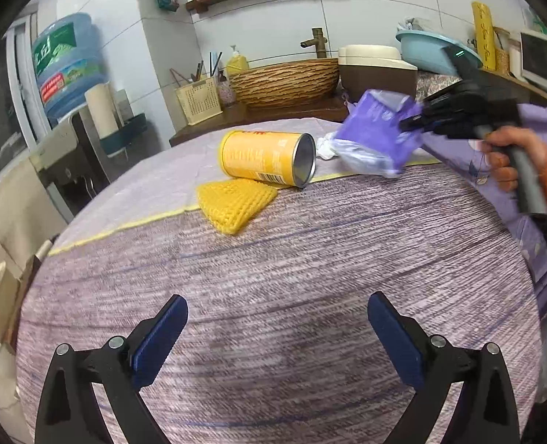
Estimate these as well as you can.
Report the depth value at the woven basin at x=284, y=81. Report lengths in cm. 54.6 centimetres
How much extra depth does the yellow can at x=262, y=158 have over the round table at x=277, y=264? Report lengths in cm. 5.9 centimetres
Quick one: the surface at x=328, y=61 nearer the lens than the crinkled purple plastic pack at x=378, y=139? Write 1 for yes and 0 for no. 0
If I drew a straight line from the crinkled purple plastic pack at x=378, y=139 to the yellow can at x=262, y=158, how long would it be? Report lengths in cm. 15.6 centimetres
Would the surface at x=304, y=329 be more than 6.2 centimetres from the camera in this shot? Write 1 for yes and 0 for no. 1
